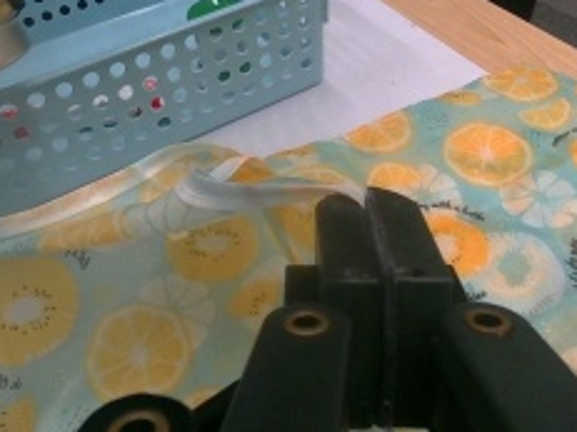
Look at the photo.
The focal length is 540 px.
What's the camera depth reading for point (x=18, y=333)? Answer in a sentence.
The z-distance from the camera to point (x=18, y=333) is 27.6 centimeters.
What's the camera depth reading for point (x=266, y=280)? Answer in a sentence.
The z-distance from the camera to point (x=266, y=280) is 27.1 centimeters.
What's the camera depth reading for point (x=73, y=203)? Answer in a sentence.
The z-distance from the camera to point (x=73, y=203) is 31.6 centimeters.
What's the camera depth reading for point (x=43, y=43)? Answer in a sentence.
The z-distance from the camera to point (x=43, y=43) is 45.7 centimeters.
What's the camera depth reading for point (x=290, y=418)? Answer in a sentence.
The z-distance from the camera to point (x=290, y=418) is 5.6 centimeters.
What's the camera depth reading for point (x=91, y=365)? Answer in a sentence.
The z-distance from the camera to point (x=91, y=365) is 26.0 centimeters.
